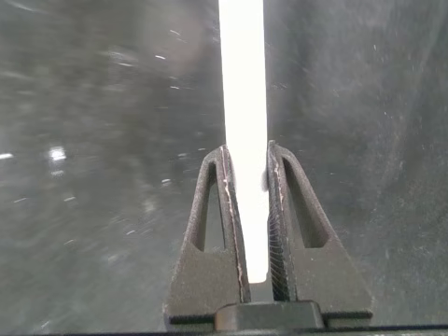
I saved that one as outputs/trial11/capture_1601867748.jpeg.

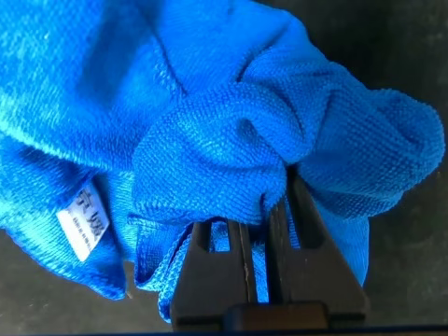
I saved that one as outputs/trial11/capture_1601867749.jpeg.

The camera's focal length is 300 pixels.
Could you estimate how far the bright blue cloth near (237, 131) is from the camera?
about 8cm
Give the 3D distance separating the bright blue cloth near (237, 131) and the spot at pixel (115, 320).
about 17cm
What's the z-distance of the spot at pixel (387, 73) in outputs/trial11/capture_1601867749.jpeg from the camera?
about 12cm
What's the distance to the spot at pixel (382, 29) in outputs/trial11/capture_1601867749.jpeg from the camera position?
about 11cm
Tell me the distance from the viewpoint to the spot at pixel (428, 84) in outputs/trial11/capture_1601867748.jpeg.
about 18cm
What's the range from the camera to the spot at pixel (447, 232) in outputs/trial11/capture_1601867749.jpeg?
about 15cm
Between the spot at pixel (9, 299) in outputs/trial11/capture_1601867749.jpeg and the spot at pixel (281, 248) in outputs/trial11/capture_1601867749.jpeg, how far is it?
about 18cm
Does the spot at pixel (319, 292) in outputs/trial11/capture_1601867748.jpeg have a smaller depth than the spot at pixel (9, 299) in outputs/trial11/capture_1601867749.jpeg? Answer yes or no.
yes
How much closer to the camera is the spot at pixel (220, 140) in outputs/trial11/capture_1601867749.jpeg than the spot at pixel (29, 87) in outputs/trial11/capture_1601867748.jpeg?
10cm
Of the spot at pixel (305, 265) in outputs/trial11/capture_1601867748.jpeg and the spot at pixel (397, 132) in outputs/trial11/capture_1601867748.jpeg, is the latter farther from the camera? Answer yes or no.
yes
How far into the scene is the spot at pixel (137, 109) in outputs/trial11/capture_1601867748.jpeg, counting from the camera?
about 18cm
